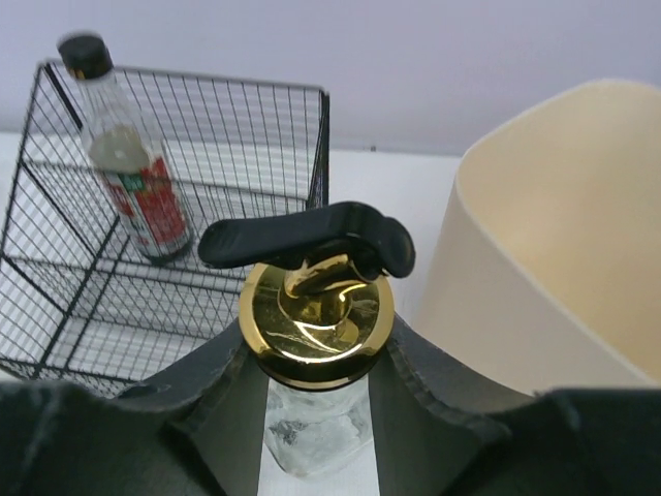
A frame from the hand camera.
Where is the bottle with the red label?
The bottle with the red label is in the black wire basket.
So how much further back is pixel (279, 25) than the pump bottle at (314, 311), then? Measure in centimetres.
42.6
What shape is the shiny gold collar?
Round, like a disc
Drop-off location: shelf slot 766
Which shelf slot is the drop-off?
Shelf slot 766
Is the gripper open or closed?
The gripper is closed around an object with a gold top.
